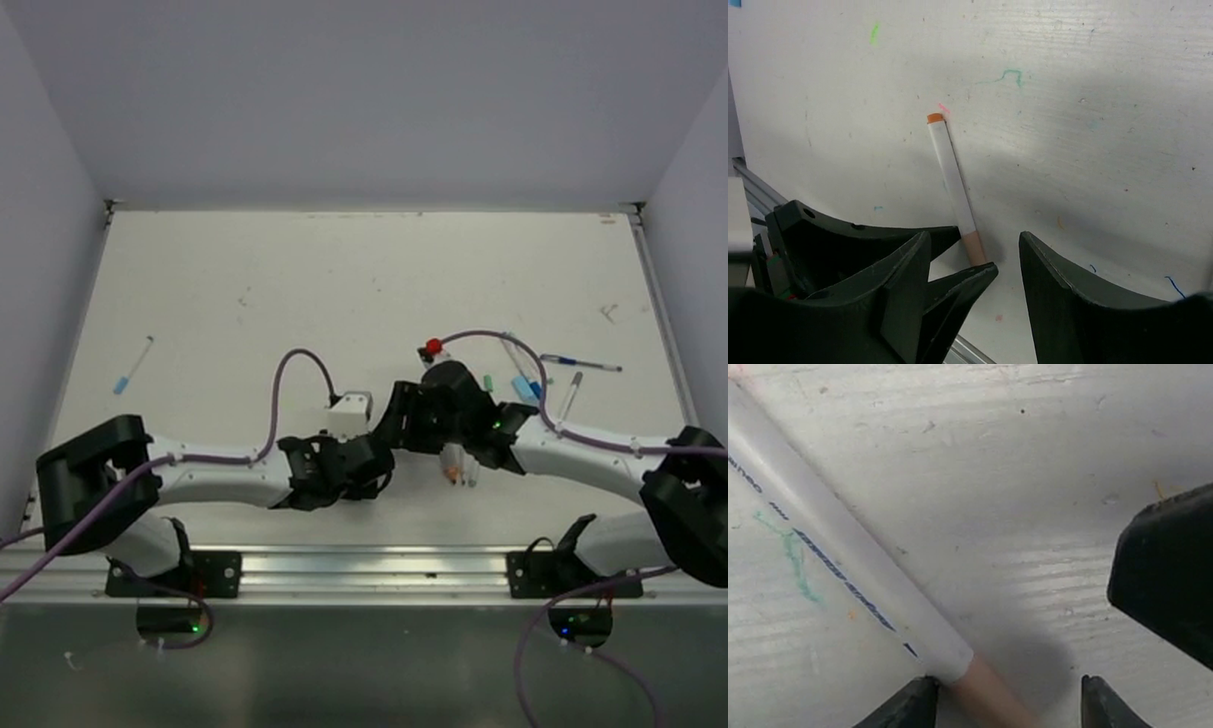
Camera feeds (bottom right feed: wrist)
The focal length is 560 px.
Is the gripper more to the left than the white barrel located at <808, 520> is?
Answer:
No.
